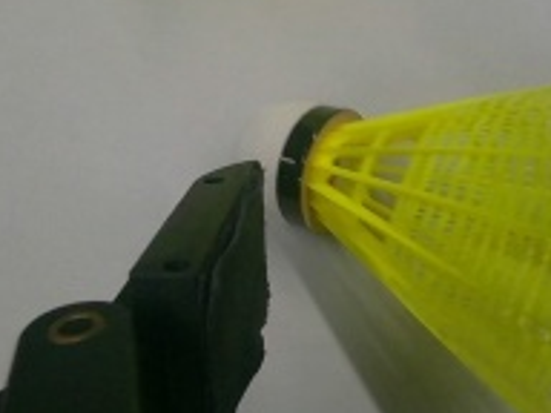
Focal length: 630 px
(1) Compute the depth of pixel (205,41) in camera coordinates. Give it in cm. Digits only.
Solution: 16.7
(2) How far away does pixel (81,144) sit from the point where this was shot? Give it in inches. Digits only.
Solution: 6.4
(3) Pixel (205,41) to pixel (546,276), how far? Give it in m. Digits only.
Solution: 0.114
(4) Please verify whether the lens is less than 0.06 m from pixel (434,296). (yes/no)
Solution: no
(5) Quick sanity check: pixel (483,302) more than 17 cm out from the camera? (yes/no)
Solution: no
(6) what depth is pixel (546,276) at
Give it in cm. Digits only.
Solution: 8.3
